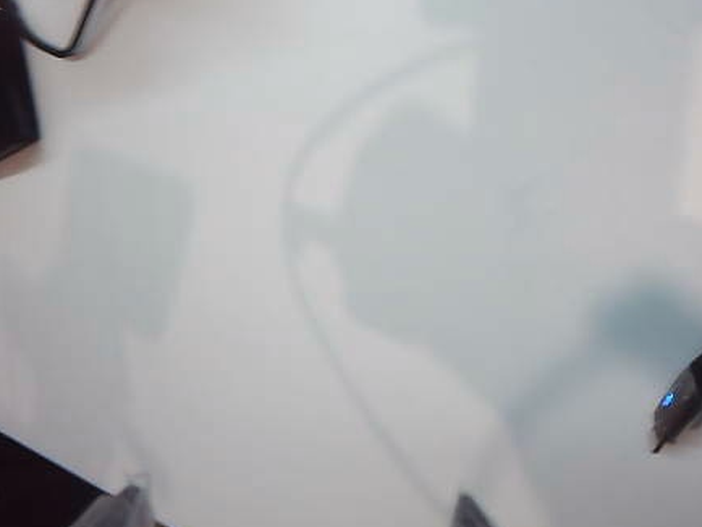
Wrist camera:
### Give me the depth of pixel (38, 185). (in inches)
18.4 inches

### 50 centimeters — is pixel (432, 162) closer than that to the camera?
yes

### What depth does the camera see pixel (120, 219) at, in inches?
15.5 inches

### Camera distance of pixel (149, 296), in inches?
15.2 inches

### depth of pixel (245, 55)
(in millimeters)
292 millimeters

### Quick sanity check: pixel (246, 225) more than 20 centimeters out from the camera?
yes

